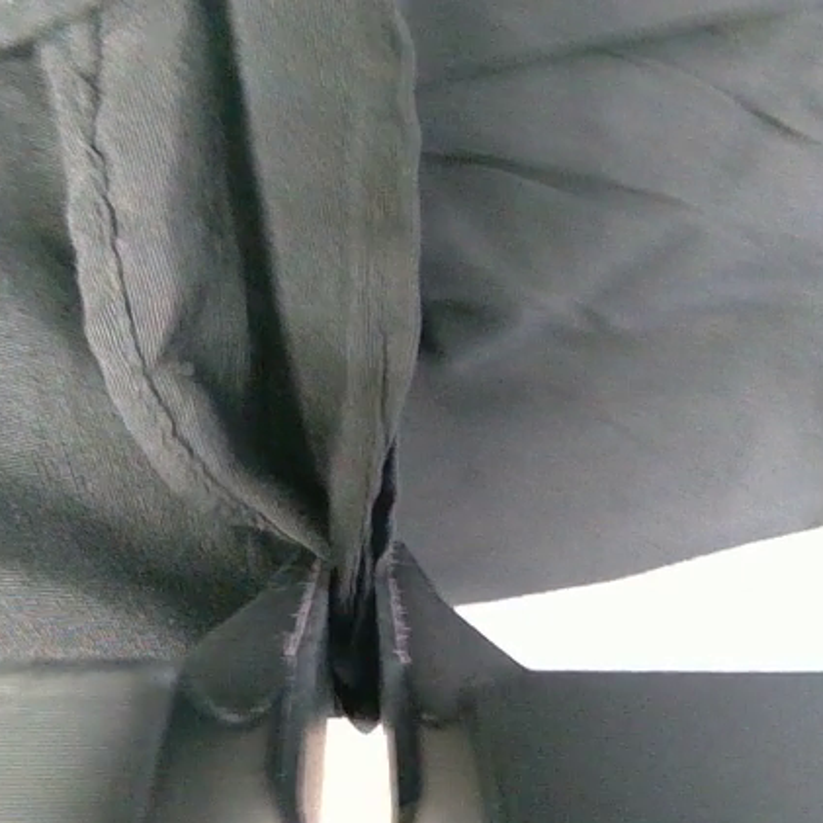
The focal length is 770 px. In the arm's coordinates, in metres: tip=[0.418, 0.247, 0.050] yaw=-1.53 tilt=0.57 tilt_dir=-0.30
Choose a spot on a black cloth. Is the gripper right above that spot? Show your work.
Black cloth: pixel (268, 255)
Going straight down, the gripper lands at: (354, 560)
Gap right in the picture ≈ -0.014 m
Gap up in the picture ≈ 0.057 m
Picture right, in the arm's axes = (cos(yaw), sin(yaw)) = (cos(-1.53), sin(-1.53)) = (0.041, -0.999)
Picture up, in the arm's axes = (-sin(yaw), cos(yaw)) = (0.999, 0.041)
Move = gap right * picture right + gap up * picture up = -0.014 * (0.041, -0.999) + 0.057 * (0.999, 0.041) = (0.056, 0.016) m
Target = tip + move = (0.418, 0.247) + (0.056, 0.016) = (0.474, 0.263) m
Length of the move = sqrt(0.056^2 + 0.016^2) = 0.058 m
Lined up (within 0.02 m)? 0.058 >= 0.02, so no
